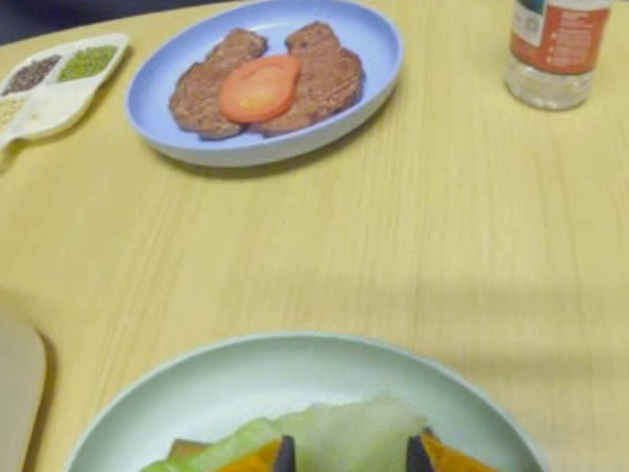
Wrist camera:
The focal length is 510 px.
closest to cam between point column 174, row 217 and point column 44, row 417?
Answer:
Point column 44, row 417
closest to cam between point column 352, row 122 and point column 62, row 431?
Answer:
Point column 62, row 431
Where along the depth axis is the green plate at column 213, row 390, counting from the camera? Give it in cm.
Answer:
21.1 cm
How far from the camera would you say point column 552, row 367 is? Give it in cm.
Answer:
20.4 cm
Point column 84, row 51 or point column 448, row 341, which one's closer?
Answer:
Point column 448, row 341
